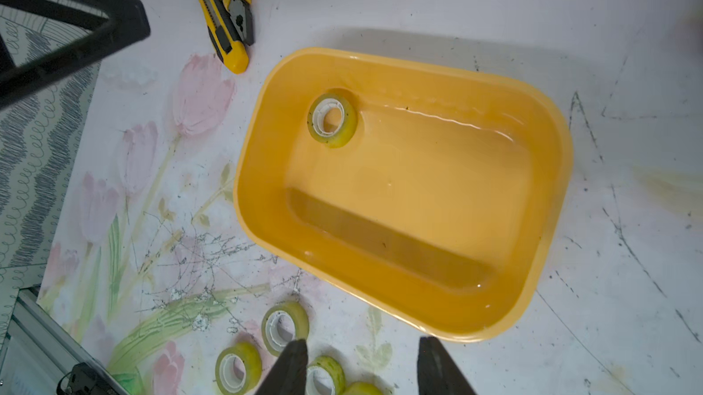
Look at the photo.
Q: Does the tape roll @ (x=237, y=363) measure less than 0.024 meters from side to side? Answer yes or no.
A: no
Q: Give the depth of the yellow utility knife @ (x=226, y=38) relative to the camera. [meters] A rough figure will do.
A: 0.36 meters
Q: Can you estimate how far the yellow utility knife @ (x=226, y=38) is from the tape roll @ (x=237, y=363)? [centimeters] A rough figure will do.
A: 35 centimeters
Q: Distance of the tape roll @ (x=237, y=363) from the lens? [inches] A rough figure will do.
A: 13 inches
